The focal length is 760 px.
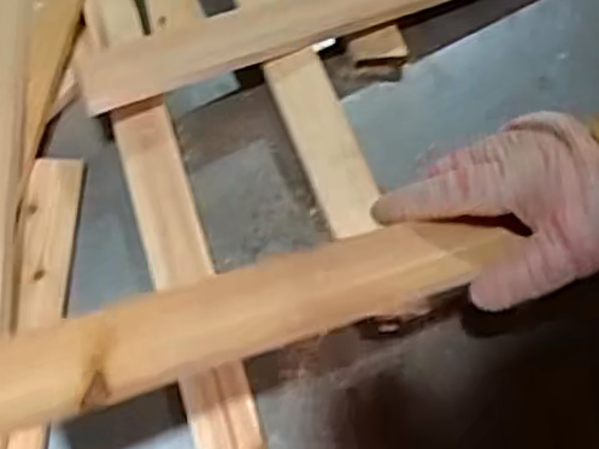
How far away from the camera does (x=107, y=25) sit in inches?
22.27

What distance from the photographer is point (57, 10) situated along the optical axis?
0.570m

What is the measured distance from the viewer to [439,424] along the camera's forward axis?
49.8 cm

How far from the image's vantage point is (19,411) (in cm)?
31.4

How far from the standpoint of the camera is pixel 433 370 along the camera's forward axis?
1.666 ft

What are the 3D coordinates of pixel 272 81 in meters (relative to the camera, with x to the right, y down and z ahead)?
(-0.021, -0.107, 0.566)

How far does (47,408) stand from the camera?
320 millimetres

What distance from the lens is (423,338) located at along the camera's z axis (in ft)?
1.680

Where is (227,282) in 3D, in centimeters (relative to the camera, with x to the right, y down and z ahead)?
(-3.6, 2.8, 37.4)

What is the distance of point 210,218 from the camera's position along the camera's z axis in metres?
0.534

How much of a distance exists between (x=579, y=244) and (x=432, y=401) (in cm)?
14.5

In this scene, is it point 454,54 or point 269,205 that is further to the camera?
point 454,54

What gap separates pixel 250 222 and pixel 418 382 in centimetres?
15.1

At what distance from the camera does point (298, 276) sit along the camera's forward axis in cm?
38.8

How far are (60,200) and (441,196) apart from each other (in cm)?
26.2

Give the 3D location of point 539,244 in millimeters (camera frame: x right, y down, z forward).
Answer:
(122, 9, 425)

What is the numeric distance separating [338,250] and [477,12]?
321 millimetres

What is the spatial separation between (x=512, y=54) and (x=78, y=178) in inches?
13.46

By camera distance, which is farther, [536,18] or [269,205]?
[536,18]

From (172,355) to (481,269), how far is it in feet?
0.581

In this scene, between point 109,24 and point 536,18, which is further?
point 536,18
